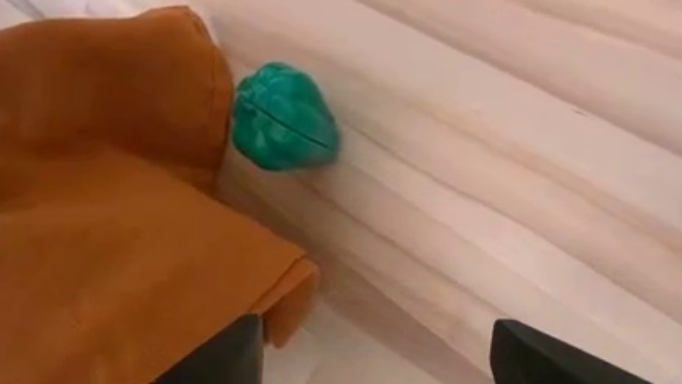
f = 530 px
Q: Camera view: the orange cloth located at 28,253 left or right of the gripper?
(A) left
(B) right
A: (A) left
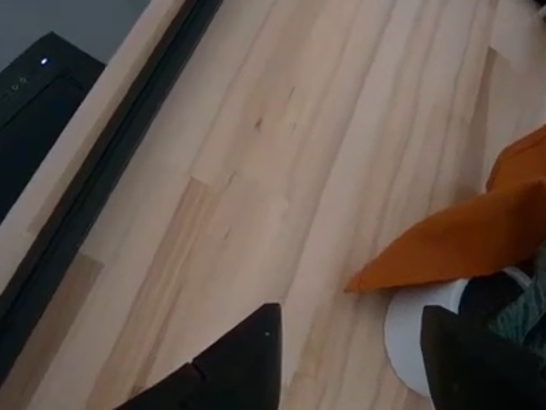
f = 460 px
Q: Camera view: the orange cloth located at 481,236 left or right of the gripper?
(A) right
(B) left
A: (A) right
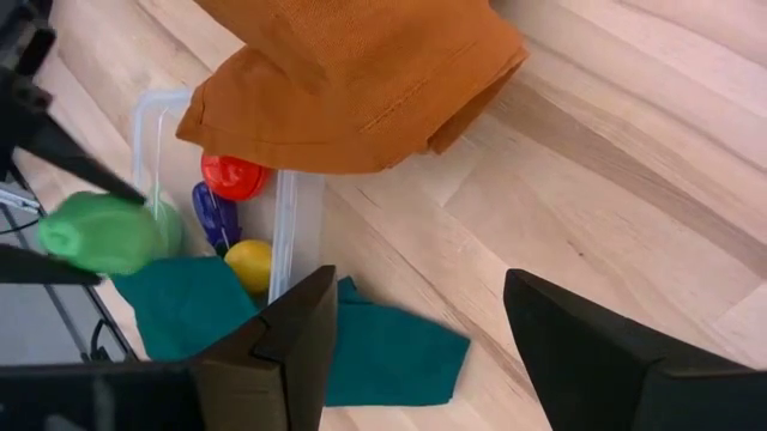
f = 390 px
Q: Camera view: the orange cloth located at 361,79 left or right of the gripper?
(A) right
(B) left
A: (B) left
